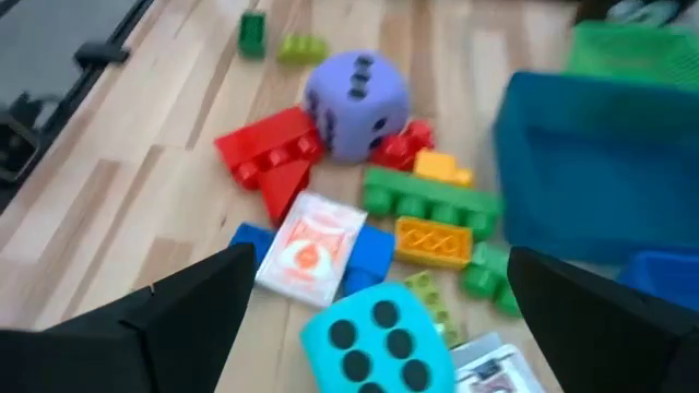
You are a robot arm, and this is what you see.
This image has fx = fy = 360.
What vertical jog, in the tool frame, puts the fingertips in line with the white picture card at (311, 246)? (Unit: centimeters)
9.0 centimeters down.
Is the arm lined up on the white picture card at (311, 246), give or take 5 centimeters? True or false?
False.
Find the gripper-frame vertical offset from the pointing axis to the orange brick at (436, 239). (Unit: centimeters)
8.7 centimeters down.
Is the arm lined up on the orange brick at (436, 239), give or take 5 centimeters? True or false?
False.
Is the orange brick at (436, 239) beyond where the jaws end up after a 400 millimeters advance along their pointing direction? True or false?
False.
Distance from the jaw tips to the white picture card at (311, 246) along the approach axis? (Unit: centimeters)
~17.6 centimeters.
